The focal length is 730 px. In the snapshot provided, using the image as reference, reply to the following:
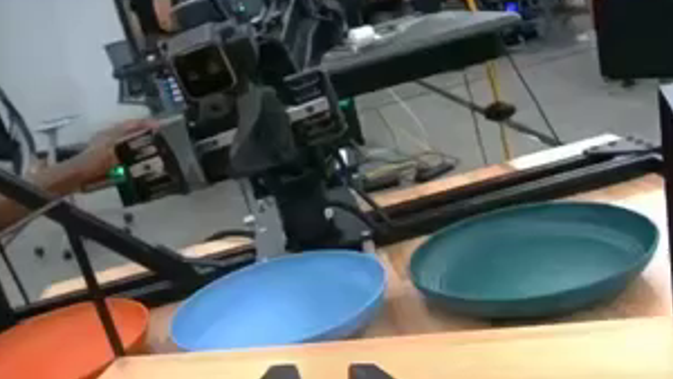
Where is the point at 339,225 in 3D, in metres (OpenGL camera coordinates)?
(0.001, -0.039, -0.773)

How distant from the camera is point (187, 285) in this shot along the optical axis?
29.94 inches

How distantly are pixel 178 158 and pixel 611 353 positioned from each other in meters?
0.337

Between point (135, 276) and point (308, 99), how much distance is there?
0.320 m

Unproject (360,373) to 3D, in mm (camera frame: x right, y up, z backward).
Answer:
(3, -26, -101)

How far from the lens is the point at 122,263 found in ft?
2.783

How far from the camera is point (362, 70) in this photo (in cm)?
120.3

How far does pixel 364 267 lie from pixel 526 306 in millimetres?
162

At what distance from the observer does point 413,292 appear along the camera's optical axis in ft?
2.097

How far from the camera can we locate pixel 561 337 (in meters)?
0.441

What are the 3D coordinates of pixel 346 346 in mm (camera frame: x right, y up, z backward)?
(6, -103, -474)

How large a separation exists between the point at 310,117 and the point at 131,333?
251 millimetres

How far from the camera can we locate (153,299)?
0.756 m

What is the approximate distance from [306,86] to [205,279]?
262mm

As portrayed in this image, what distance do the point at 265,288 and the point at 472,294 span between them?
7.56 inches

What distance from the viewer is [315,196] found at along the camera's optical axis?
758 mm

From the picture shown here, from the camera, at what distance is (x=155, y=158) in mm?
592

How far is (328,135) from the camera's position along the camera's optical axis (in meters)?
0.611
